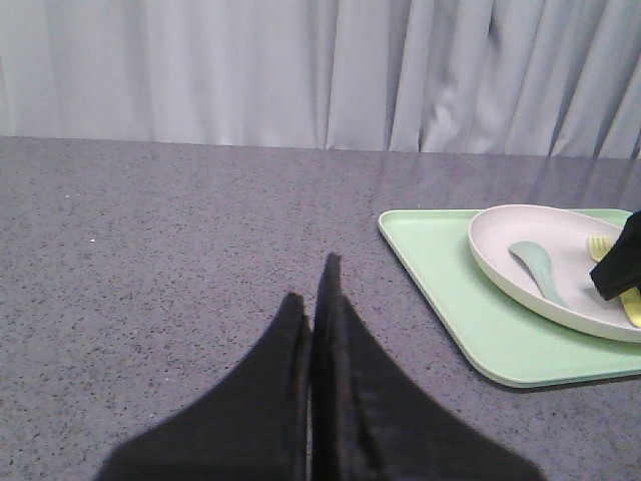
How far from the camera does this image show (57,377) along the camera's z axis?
0.328 meters

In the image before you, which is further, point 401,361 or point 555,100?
point 555,100

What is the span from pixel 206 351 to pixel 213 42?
46.9cm

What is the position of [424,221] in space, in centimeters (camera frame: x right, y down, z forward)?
(12.3, 0.4, 58.7)

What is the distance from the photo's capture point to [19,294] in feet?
1.298

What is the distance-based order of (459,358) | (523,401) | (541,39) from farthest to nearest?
(541,39)
(459,358)
(523,401)

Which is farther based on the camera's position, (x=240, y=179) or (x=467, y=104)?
(x=467, y=104)

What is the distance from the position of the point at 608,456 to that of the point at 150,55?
0.663 metres

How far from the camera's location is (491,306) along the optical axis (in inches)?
17.75

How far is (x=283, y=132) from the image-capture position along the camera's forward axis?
2.514ft

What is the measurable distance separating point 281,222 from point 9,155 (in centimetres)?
36.5

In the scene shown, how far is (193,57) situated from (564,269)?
1.769ft

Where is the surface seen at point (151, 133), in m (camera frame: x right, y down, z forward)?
(-0.249, -0.124, 0.724)

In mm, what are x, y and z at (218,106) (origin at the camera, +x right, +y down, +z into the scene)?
(-151, -164, 726)

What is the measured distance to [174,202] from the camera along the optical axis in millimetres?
565

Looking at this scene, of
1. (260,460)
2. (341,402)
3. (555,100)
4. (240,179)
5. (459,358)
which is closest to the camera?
(260,460)

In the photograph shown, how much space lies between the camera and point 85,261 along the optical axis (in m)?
0.446

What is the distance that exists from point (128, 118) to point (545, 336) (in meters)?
0.598

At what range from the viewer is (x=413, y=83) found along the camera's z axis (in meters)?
0.767

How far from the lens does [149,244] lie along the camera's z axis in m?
0.483

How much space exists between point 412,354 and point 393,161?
0.436m

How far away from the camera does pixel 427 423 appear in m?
0.068

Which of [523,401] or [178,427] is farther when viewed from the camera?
[523,401]
